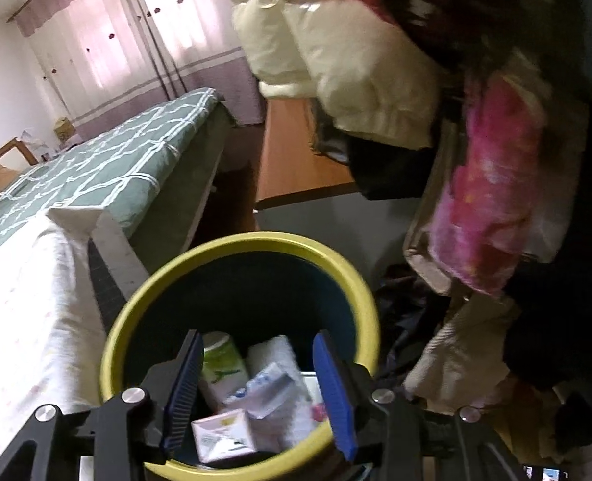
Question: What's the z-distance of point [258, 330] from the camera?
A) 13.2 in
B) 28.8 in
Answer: A

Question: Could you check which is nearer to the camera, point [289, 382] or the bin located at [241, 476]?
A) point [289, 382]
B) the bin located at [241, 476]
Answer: B

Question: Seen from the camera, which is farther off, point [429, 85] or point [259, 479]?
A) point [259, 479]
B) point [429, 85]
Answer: B

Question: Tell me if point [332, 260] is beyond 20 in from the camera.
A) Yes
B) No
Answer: B

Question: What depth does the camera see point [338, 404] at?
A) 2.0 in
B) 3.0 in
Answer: B

